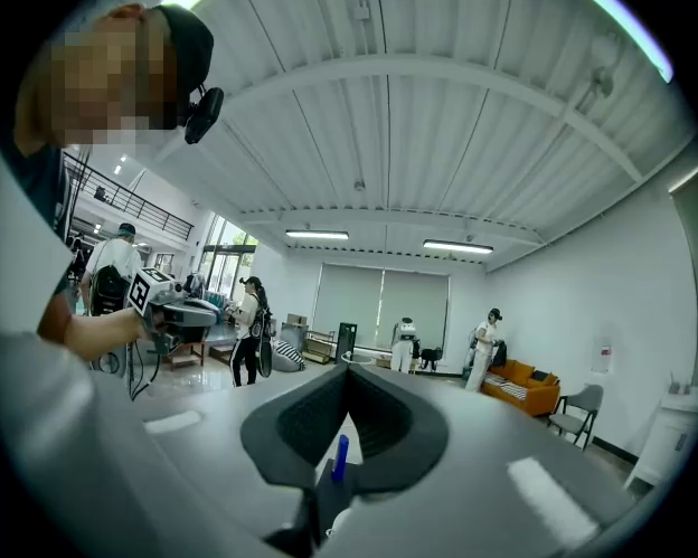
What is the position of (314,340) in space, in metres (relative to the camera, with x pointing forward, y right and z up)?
(4.271, -0.899, -1.625)

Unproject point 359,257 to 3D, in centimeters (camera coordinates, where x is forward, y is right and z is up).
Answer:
(476.4, 30.1, 60.4)

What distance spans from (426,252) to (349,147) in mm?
3284

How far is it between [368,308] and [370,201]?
115.45 inches

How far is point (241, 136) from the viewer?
4.505ft

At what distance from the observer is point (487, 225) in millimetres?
2227

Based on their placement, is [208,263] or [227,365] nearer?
[227,365]

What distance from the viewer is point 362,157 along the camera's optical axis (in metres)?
1.637

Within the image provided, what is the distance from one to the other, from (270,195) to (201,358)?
3088mm

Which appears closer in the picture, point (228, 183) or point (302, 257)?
point (228, 183)

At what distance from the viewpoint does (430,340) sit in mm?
4175

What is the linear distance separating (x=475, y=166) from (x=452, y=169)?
0.869 ft

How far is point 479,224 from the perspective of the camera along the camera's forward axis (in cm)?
225.6

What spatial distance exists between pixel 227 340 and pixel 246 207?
9.507 feet

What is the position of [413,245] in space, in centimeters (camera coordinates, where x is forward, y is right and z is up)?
(378.4, 150.4, 78.6)

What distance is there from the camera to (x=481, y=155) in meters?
1.238

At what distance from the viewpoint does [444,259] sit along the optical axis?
432.7 cm

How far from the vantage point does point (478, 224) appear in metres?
2.258

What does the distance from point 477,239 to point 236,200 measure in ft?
15.612

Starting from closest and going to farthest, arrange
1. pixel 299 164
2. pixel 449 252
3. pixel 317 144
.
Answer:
pixel 317 144 → pixel 299 164 → pixel 449 252

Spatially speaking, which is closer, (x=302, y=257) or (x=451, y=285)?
(x=451, y=285)

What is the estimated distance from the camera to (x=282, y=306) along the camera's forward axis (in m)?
4.876

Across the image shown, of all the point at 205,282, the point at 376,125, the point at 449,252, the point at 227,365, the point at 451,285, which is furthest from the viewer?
the point at 205,282
